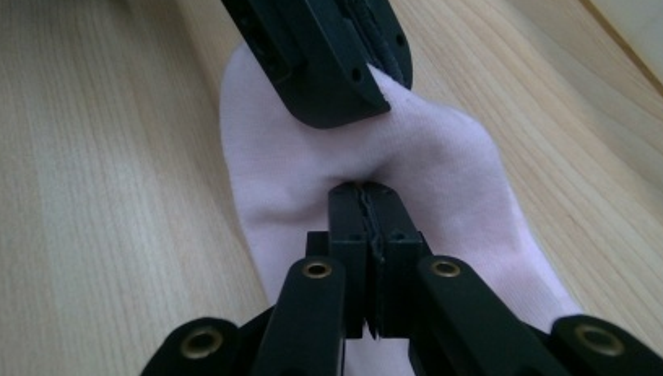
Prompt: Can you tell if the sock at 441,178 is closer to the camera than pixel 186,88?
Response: yes

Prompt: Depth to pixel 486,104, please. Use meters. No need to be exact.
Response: 0.15 meters

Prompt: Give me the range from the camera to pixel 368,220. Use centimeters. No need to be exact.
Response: 8 centimeters

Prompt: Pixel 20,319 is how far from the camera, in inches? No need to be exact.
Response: 4 inches

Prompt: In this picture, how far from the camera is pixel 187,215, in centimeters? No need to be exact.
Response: 12 centimeters

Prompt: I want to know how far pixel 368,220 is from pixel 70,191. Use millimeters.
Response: 101 millimeters

